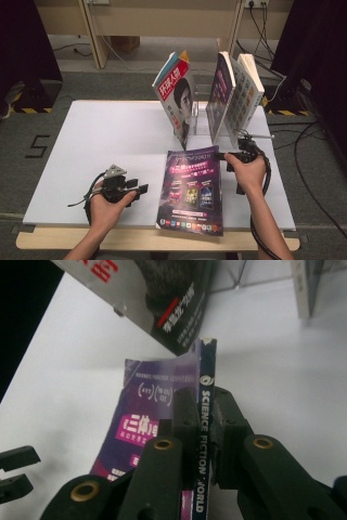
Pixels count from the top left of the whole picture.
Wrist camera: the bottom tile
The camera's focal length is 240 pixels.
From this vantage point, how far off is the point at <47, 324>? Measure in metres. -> 0.534 m
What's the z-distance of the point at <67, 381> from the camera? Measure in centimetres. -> 38.0 cm
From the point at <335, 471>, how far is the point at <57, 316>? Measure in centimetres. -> 55.4 cm
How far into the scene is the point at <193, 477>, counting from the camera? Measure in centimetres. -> 8.0 cm
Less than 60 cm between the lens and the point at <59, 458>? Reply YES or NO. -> YES
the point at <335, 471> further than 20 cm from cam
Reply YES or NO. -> NO
